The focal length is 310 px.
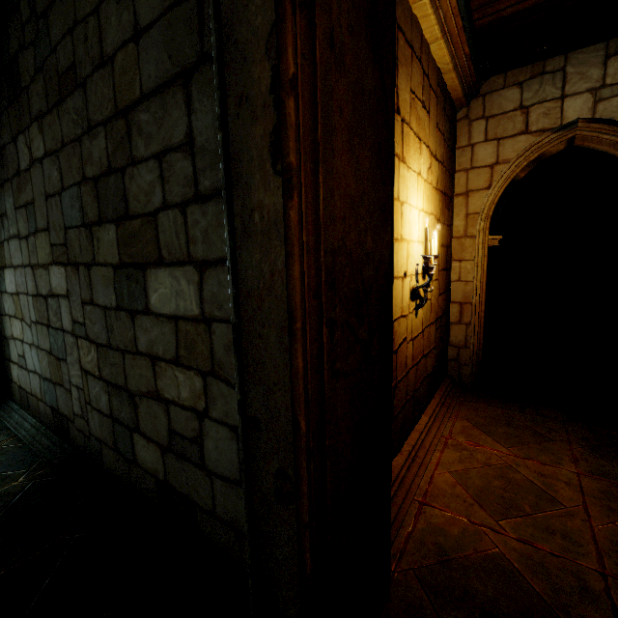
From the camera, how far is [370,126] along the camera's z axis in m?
1.41

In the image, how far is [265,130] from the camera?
1.19 meters

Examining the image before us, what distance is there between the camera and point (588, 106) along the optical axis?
4.03m

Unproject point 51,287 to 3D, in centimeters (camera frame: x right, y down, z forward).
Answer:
(-286, -24, 343)

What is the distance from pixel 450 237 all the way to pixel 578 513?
370 centimetres

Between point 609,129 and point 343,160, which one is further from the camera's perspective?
point 609,129

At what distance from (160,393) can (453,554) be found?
8.36ft

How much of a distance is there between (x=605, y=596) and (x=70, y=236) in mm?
5040

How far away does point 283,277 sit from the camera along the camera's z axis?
4.08 ft

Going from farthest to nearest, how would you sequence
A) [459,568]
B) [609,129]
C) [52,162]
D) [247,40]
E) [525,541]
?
[609,129] > [52,162] > [525,541] > [459,568] > [247,40]

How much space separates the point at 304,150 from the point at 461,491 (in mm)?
3344

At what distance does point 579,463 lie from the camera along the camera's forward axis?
3.34 meters

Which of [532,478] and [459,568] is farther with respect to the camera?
[532,478]

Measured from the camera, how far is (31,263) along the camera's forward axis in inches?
145

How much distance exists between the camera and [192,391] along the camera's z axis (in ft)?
6.95

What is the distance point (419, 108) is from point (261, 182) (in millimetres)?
2843

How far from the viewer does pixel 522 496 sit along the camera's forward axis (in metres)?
2.91

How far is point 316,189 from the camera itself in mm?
1187

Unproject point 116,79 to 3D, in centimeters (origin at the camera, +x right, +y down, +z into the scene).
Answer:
(-131, -155, 209)

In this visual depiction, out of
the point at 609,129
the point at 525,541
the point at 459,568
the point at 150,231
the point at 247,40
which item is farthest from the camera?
the point at 609,129

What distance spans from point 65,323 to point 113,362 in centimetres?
112

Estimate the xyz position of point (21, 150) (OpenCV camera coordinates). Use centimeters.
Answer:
(-318, -176, 342)

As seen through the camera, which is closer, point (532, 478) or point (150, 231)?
point (150, 231)
